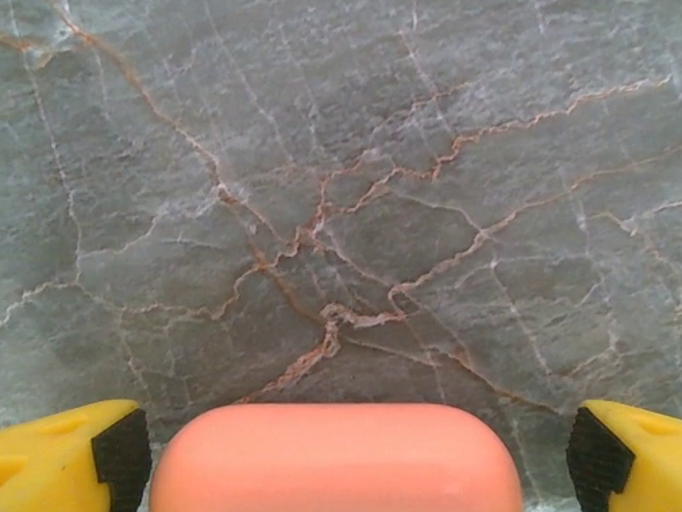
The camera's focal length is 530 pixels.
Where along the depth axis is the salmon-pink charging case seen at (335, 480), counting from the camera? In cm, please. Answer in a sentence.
Looking through the camera, the salmon-pink charging case seen at (335, 480) is about 7.8 cm away.
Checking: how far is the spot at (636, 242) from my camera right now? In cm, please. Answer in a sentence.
The spot at (636, 242) has a depth from the camera of 8.8 cm.
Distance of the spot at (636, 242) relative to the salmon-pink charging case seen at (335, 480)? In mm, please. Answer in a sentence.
The distance separating the salmon-pink charging case seen at (335, 480) and the spot at (636, 242) is roughly 63 mm.
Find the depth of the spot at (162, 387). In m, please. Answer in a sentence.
The range from the camera to the spot at (162, 387) is 0.099 m.
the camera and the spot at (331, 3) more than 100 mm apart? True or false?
False
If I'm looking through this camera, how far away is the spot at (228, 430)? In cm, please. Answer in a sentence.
The range from the camera to the spot at (228, 430) is 8.5 cm.
